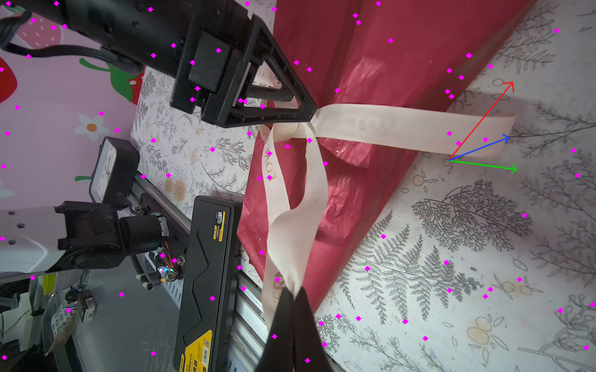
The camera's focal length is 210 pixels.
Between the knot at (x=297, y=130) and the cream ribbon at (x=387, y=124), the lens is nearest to the cream ribbon.
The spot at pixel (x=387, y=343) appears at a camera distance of 198 mm.
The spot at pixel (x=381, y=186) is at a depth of 168 mm.
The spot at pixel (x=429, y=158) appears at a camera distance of 187 mm.
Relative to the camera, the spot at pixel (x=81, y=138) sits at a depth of 498 mm.
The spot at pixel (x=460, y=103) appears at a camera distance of 177 mm.
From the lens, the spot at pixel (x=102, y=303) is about 540 mm away.
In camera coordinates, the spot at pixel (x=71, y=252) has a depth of 264 mm.
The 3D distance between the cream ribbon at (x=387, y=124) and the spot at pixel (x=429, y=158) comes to 71 mm.
